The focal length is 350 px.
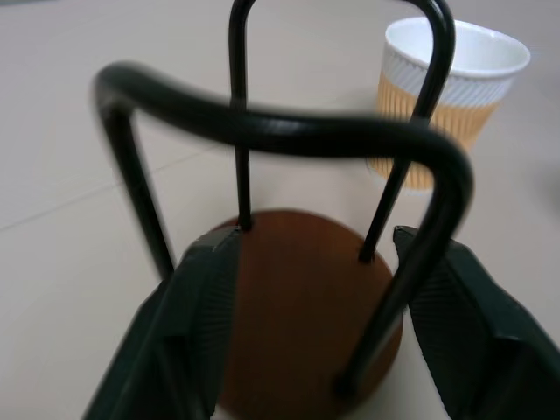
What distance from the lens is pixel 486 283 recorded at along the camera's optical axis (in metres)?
0.067

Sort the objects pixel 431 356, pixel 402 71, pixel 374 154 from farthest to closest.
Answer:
pixel 402 71
pixel 431 356
pixel 374 154

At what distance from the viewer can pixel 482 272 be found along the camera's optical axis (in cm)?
6.9

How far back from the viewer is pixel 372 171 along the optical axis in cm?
24.6

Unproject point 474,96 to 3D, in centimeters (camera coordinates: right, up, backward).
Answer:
(10.4, 6.2, -18.3)

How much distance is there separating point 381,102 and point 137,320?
0.200m

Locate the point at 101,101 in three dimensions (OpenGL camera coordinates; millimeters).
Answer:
(-32, 20, -62)

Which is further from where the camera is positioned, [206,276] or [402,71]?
[402,71]

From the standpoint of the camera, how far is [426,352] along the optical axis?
0.260 feet

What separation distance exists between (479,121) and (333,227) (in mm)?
108

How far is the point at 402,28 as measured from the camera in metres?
0.215

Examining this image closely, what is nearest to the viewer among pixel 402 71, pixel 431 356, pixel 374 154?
pixel 374 154

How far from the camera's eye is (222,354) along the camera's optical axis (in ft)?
0.245

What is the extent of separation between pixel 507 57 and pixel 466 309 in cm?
19.5

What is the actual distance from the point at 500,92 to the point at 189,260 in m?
0.196

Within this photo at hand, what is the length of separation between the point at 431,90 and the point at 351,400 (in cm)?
9.5

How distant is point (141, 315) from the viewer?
0.208 feet

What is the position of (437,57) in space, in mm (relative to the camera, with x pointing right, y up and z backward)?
(42, 41, -91)

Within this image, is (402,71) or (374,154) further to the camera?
(402,71)

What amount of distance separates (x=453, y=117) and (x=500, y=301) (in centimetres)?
15.8

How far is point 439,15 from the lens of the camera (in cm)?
8.3

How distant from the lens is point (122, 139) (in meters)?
0.066
